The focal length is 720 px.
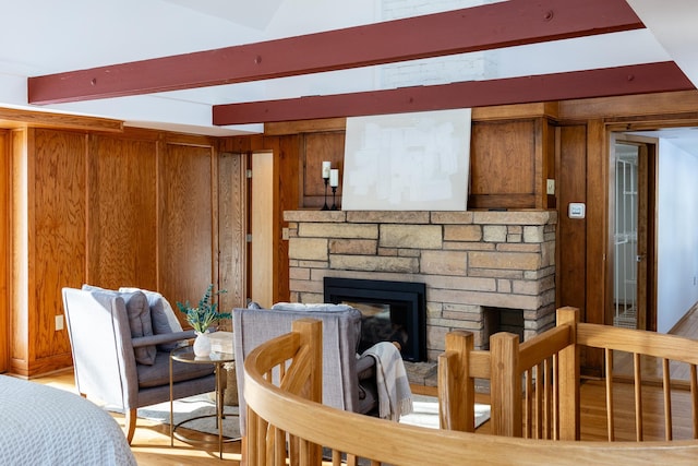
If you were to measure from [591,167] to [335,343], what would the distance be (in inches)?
127

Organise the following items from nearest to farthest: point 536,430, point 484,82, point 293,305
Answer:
point 536,430, point 293,305, point 484,82

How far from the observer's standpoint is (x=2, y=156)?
597 centimetres

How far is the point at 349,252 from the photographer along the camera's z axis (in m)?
6.46

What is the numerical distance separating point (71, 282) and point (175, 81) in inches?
110

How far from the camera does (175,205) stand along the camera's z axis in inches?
283

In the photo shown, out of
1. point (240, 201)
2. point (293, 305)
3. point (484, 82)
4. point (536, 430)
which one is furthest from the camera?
point (240, 201)

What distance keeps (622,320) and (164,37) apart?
5597mm

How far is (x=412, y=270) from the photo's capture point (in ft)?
20.1

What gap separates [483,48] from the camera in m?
3.03

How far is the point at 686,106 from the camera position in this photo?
211 inches

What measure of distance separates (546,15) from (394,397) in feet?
7.32

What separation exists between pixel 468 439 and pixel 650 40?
5351mm

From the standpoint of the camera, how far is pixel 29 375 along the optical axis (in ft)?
19.5

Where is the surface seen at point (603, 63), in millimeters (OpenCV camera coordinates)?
(2030, -1348, 5711)

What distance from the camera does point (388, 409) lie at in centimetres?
400

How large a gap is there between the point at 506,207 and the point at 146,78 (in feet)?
10.0

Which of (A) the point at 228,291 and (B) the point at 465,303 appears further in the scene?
(A) the point at 228,291

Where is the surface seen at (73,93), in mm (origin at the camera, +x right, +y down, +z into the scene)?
(-1826, -926, 4750)

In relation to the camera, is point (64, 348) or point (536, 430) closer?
point (536, 430)

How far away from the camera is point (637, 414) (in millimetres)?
2018

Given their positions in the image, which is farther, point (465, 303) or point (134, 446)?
point (465, 303)

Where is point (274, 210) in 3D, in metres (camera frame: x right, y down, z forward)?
(-0.77, -0.24, 7.43)
